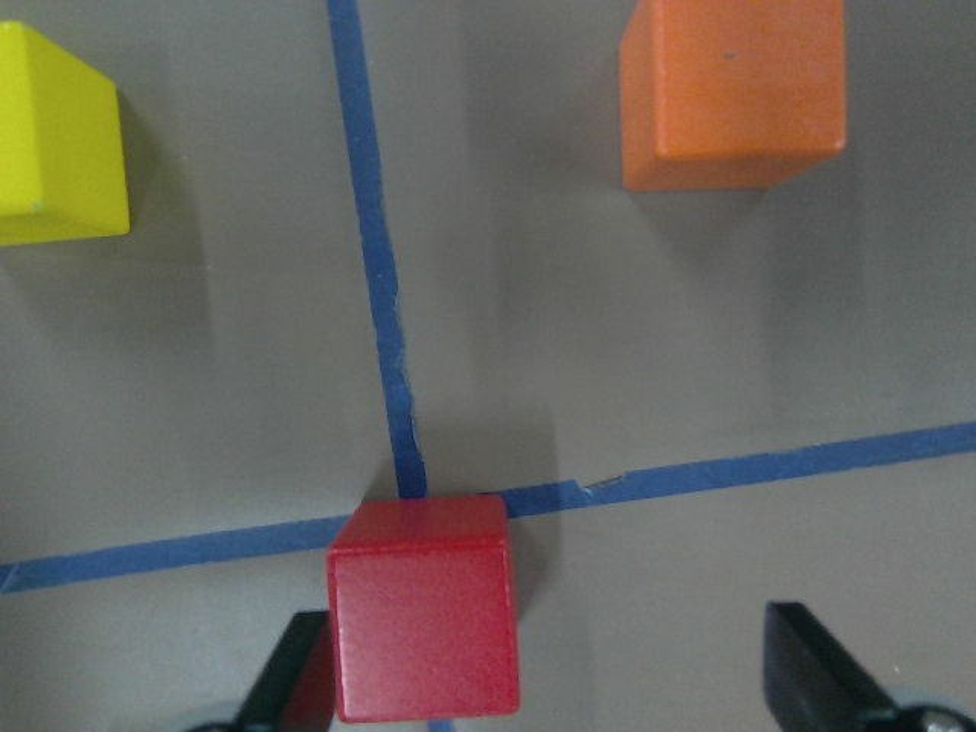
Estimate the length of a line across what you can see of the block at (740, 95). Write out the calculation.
True span ≈ 6.3 cm
Edges: (621, 95), (845, 95)
Span in pixels = 845 − 621 = 224 px
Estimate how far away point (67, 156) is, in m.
0.195
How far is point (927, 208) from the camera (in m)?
0.231
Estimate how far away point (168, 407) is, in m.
0.232
